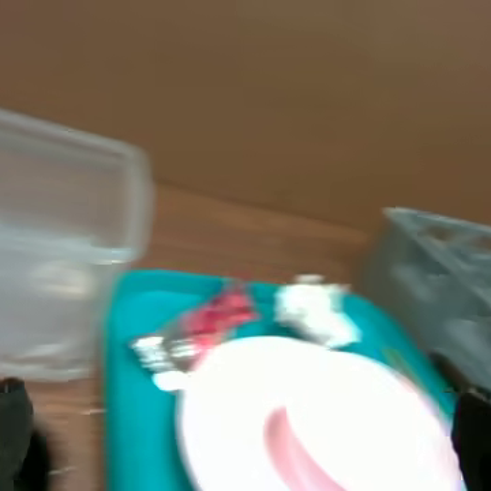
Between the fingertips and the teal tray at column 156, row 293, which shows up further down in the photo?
The fingertips.

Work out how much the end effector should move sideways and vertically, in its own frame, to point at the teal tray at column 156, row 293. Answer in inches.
3.1in to the left, 5.6in down.

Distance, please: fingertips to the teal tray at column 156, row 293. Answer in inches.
12.4in.

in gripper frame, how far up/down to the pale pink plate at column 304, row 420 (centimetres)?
16.2cm down.

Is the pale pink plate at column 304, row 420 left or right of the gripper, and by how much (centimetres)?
4.1cm to the right.

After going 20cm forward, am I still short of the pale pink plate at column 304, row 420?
No.

